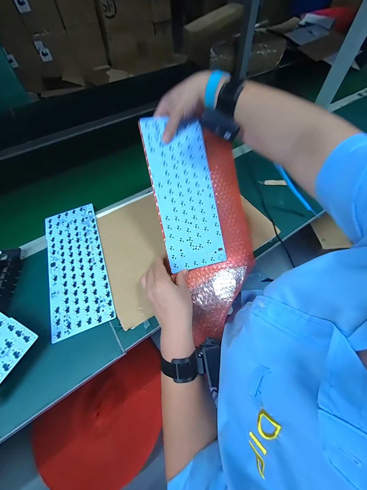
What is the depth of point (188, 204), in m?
0.397
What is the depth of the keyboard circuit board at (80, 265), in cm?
43.3
